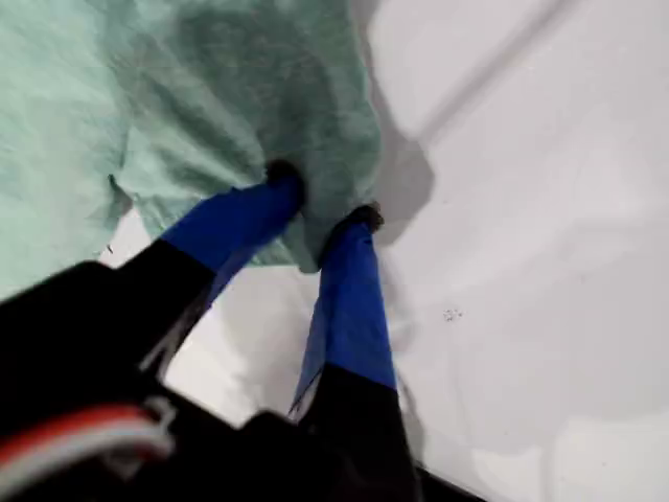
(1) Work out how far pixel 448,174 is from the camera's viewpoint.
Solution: 165 mm
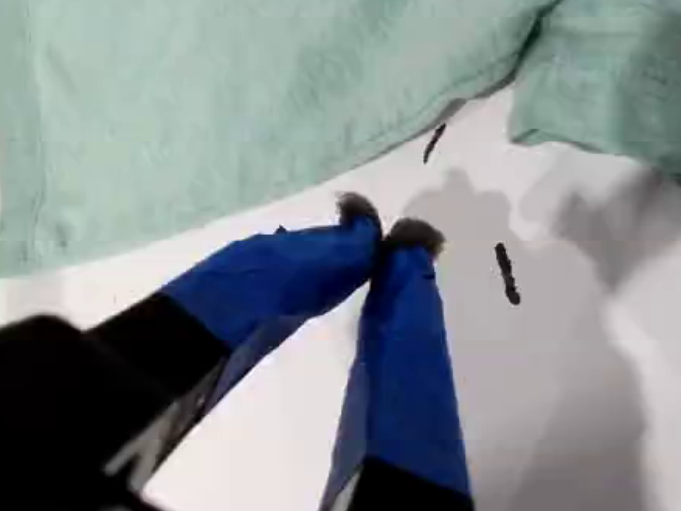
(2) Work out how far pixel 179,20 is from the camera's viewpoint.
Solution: 241 mm
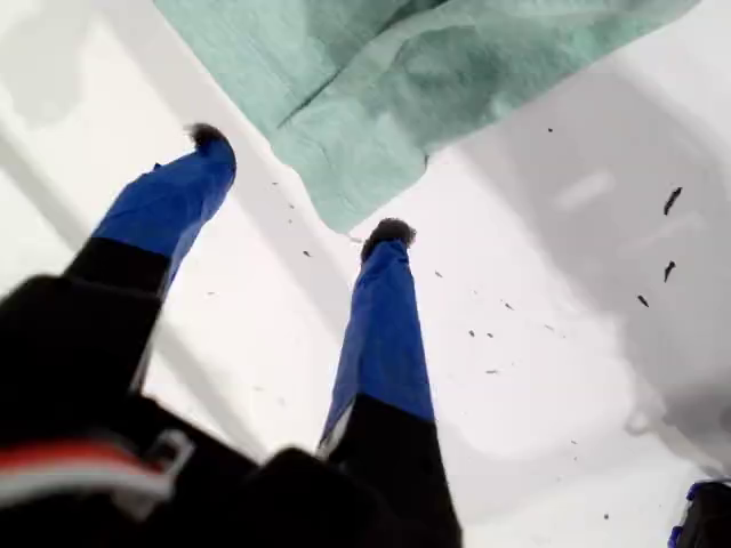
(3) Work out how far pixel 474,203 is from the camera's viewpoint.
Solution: 227 mm
